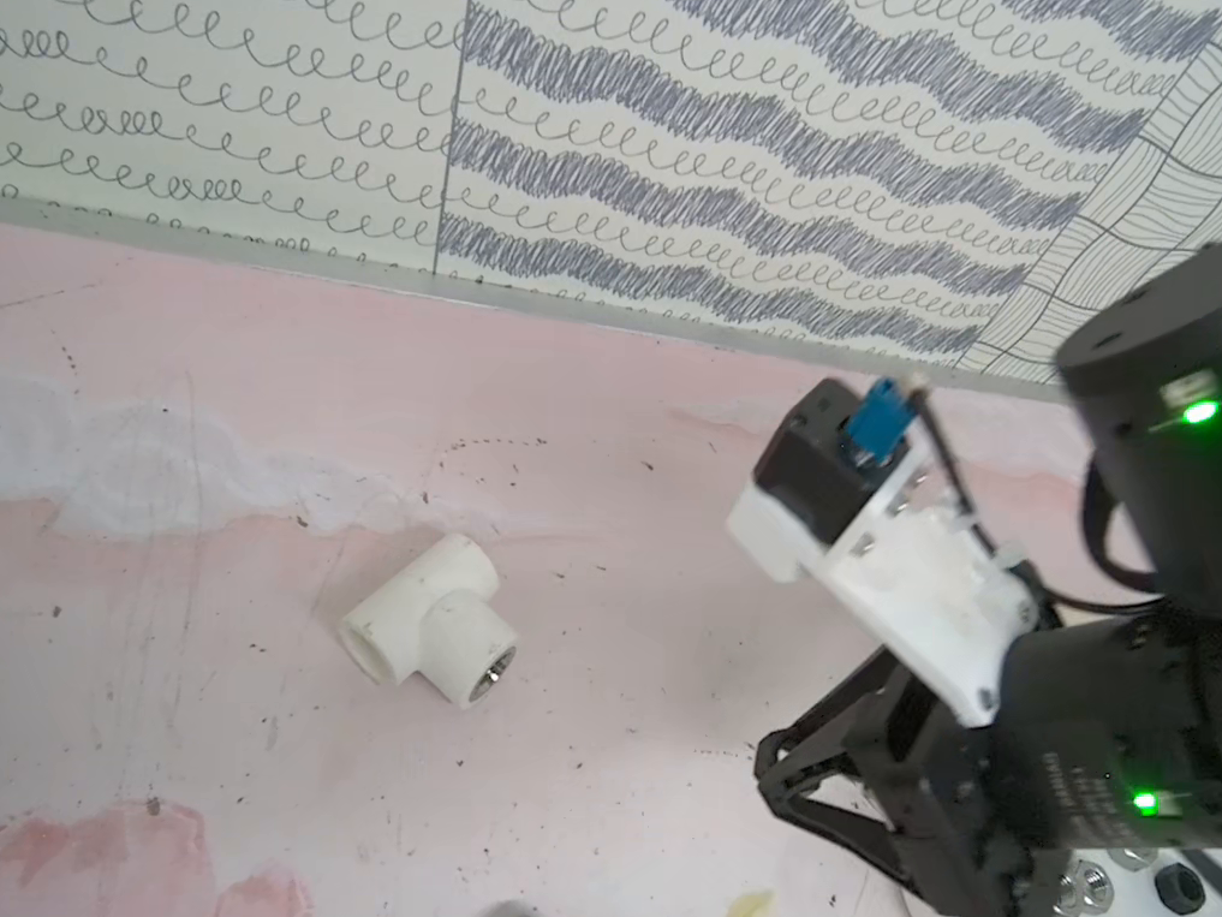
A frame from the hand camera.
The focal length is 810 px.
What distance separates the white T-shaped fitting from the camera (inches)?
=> 12.9 in
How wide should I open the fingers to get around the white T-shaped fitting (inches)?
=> 2.3 in
